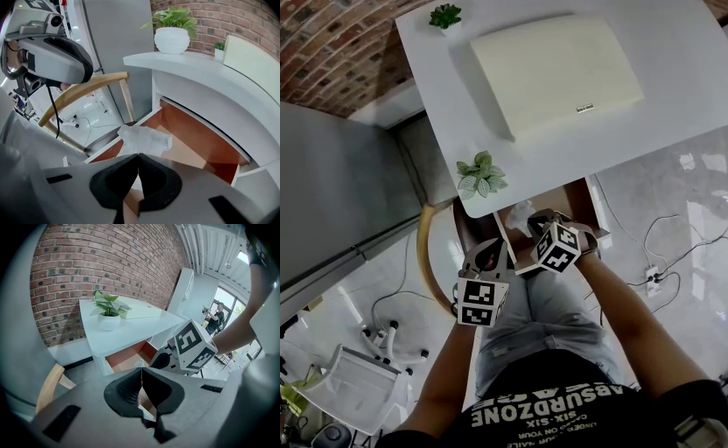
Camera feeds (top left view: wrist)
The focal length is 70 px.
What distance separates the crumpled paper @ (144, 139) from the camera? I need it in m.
It's roughly 0.122 m from the lens.
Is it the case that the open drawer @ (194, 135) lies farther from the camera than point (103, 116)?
no
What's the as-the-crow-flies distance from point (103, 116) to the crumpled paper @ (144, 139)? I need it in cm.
Around 107.3 cm, point to point.
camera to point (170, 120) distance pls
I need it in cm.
Roughly 23.1 cm from the viewpoint.
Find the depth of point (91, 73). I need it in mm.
Depth: 71 mm.
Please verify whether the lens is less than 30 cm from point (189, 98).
yes
